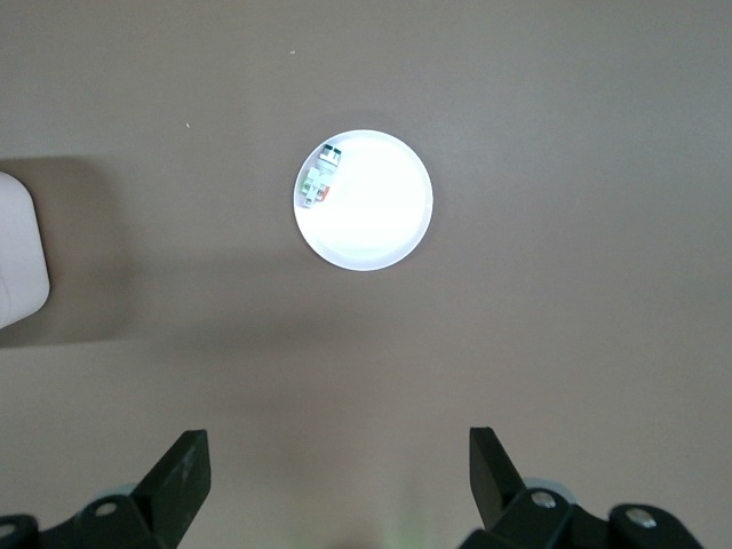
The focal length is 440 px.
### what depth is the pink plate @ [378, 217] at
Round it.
approximately 60 cm

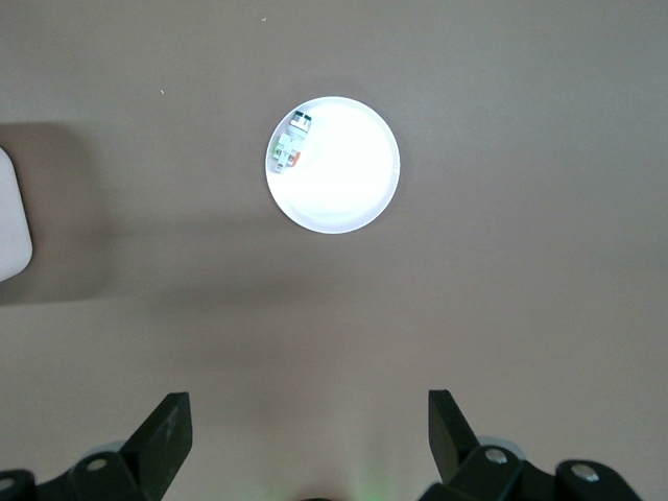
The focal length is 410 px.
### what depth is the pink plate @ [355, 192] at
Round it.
approximately 57 cm

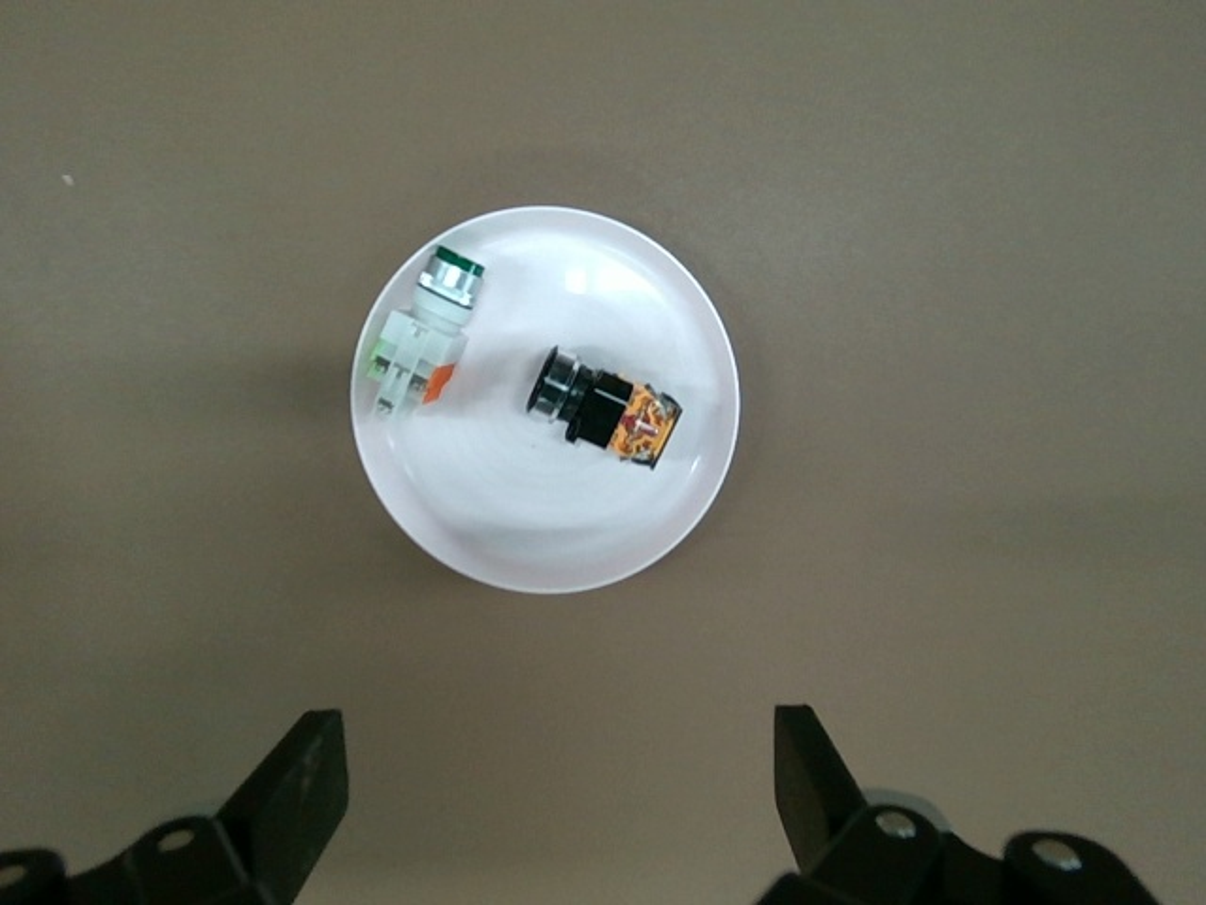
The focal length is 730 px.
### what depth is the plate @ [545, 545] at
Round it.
approximately 38 cm

